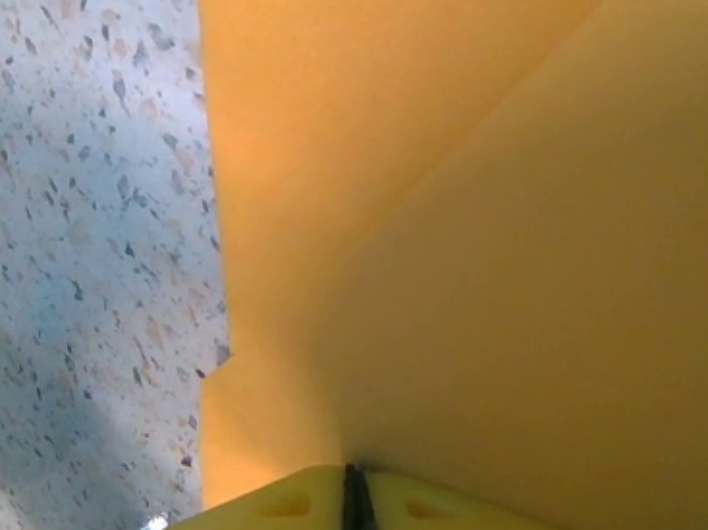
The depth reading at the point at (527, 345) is 6.9 cm.
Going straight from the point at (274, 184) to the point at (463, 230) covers 2.4 cm.
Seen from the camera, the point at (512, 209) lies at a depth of 6.5 cm.
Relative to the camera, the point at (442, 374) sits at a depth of 7.7 cm.
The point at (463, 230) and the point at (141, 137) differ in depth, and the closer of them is the point at (463, 230).
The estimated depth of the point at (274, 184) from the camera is 8.4 cm.
